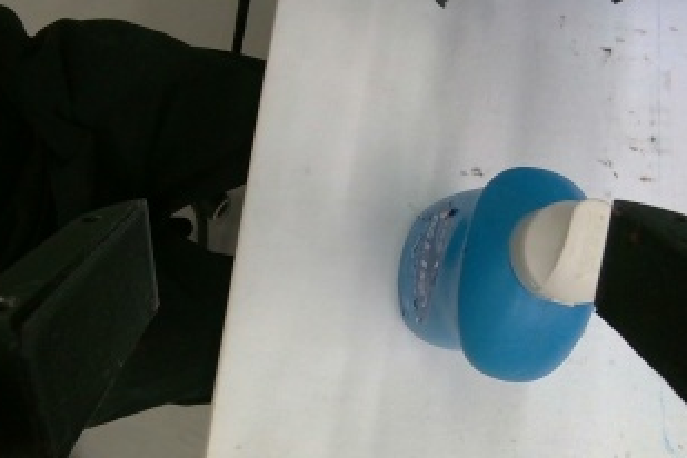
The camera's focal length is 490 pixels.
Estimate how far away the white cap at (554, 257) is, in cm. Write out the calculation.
Actual size: about 3.2 cm
Edges: (547, 299), (566, 200)
Size in pixels = sqrt((566 - 547)^2 + (299 - 200)^2) = 101 px
Depth = focal length * actual size / size in pixels = 490 * 3.2 / 101 = 15.5 cm
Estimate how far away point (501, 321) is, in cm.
17.4
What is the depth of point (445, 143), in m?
0.357
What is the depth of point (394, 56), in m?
0.368
